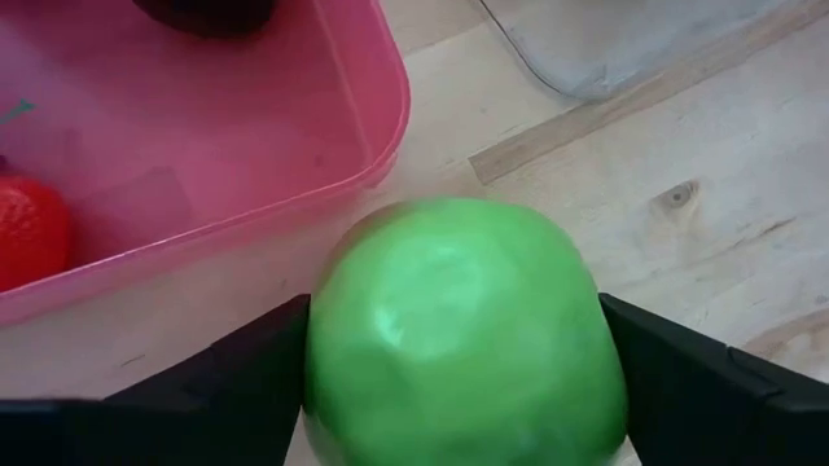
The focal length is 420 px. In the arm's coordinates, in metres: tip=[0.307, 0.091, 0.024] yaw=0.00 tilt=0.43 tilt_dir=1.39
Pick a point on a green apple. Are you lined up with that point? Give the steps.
Green apple: pixel (464, 376)
Going straight down, the gripper lands at: (457, 309)
Gap right in the picture ≈ -0.005 m
Gap up in the picture ≈ -0.008 m
Picture right, in the arm's axes = (cos(yaw), sin(yaw)) = (cos(0.00), sin(0.00)) = (1.000, 0.000)
Picture up, in the arm's axes = (-sin(yaw), cos(yaw)) = (0.000, 1.000)
Move = gap right × picture right + gap up × picture up = -0.005 × (1.000, 0.000) + (-0.008) × (0.000, 1.000) = (-0.005, -0.008) m
Goal = tip + move = (0.307, 0.091) + (-0.005, -0.008) = (0.302, 0.083) m
Distance to move = √((-0.005)² + (-0.008)²) = 0.009 m
Lined up (within 0.02 m)? 0.009 < 0.02, so yes
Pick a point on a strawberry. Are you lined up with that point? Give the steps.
Strawberry: pixel (33, 207)
Going straight down, the gripper lands at: (457, 309)
Gap right in the picture ≈ -0.124 m
Gap up in the picture ≈ 0.029 m
Picture right, in the arm's axes = (cos(yaw), sin(yaw)) = (cos(0.00), sin(0.00)) = (1.000, 0.000)
Picture up, in the arm's axes = (-sin(yaw), cos(yaw)) = (0.000, 1.000)
Move = gap right × picture right + gap up × picture up = -0.124 × (1.000, 0.000) + 0.029 × (0.000, 1.000) = (-0.124, 0.029) m
Goal = tip + move = (0.307, 0.091) + (-0.124, 0.029) = (0.183, 0.120) m
Distance to move = √((-0.124)² + 0.029²) = 0.127 m
Lined up (within 0.02 m)? 0.127 ≥ 0.02, so no
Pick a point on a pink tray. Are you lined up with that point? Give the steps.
Pink tray: pixel (197, 137)
Going straight down, the gripper lands at: (457, 309)
Gap right in the picture ≈ -0.085 m
Gap up in the picture ≈ 0.056 m
Picture right, in the arm's axes = (cos(yaw), sin(yaw)) = (cos(0.00), sin(0.00)) = (1.000, 0.000)
Picture up, in the arm's axes = (-sin(yaw), cos(yaw)) = (0.000, 1.000)
Move = gap right × picture right + gap up × picture up = -0.085 × (1.000, 0.000) + 0.056 × (0.000, 1.000) = (-0.085, 0.056) m
Goal = tip + move = (0.307, 0.091) + (-0.085, 0.056) = (0.222, 0.147) m
Distance to move = √((-0.085)² + 0.056²) = 0.102 m
Lined up (within 0.02 m)? 0.102 ≥ 0.02, so no
